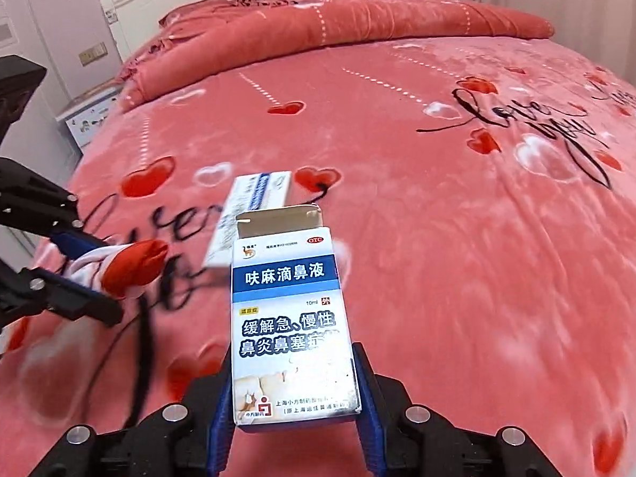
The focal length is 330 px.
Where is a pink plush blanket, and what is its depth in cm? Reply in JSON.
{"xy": [522, 219], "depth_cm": 24.2}
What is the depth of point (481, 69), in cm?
52.9
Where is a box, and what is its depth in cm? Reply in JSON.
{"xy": [291, 347], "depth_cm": 9.5}
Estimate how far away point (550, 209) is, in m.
0.245
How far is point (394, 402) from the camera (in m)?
0.083
